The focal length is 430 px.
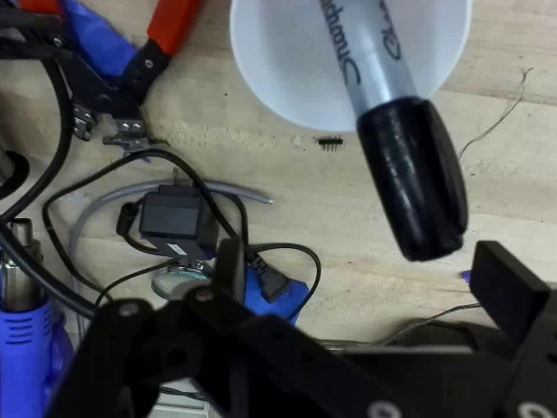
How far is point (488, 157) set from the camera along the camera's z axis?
0.876ft

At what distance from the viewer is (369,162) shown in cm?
13.9

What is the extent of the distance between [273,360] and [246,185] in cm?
22.4

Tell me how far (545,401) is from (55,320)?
0.36 meters

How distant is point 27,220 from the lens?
28.5cm

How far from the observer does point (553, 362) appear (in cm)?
8.4

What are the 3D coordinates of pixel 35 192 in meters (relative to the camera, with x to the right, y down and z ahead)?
(-0.155, -0.011, 0.271)

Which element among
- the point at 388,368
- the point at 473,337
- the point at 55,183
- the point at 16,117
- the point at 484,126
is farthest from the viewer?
the point at 473,337

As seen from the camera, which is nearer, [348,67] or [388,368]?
[388,368]

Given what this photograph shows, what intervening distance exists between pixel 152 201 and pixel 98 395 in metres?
0.20

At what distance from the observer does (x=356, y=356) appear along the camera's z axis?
0.305ft

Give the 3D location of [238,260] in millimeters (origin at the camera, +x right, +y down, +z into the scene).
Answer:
(-13, 17, 136)

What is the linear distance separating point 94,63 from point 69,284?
248 mm

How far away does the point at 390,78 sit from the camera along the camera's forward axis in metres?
0.13

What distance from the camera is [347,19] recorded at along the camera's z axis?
0.463ft

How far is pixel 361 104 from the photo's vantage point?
138 millimetres

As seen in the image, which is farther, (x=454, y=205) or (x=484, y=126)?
(x=484, y=126)

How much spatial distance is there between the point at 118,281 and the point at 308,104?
321 mm

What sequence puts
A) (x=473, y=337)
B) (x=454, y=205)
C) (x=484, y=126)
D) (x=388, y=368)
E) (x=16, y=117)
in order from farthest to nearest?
(x=473, y=337) > (x=16, y=117) > (x=484, y=126) > (x=454, y=205) > (x=388, y=368)

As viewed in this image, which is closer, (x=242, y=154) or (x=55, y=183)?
(x=242, y=154)

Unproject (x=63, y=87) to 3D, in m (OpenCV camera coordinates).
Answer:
(-0.119, -0.067, 0.235)

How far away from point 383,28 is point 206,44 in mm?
116

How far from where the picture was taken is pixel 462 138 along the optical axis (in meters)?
0.26
